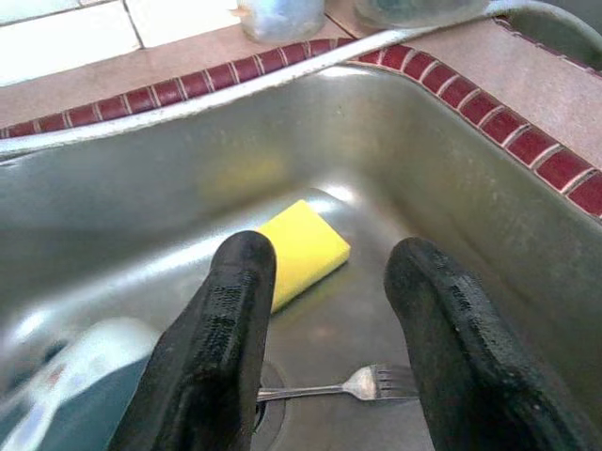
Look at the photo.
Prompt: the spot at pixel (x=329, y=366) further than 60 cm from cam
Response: No.

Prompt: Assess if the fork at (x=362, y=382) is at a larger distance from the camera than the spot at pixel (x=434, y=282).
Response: Yes.

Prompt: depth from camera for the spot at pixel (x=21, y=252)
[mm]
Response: 281 mm.

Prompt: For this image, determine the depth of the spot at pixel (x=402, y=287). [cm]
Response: 9 cm.

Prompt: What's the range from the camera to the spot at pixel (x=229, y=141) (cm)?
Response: 29 cm.

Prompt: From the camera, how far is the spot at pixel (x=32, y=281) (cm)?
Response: 30 cm.

